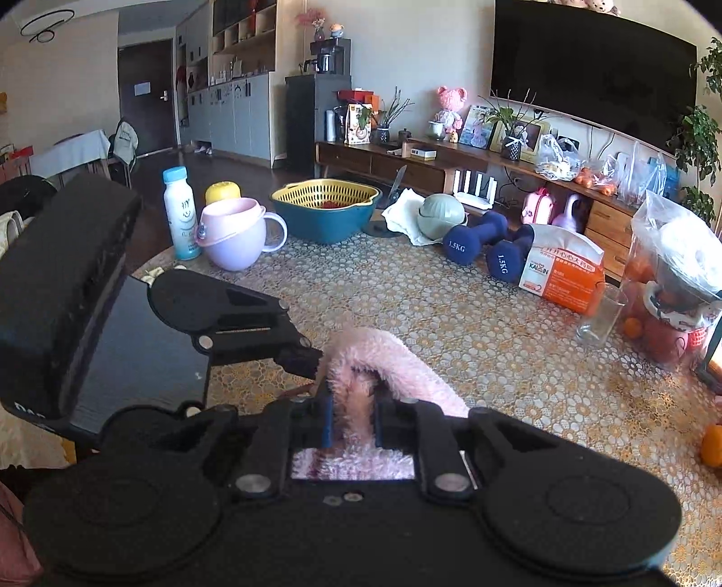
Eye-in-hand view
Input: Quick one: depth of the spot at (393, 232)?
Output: 0.624 metres.
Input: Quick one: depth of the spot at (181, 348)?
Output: 0.144 metres.
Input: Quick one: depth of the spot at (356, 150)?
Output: 2.191 metres.
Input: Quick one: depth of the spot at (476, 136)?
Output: 1.784 metres.
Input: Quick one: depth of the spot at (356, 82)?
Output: 2.275 metres.
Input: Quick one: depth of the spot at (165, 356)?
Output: 0.136 metres.
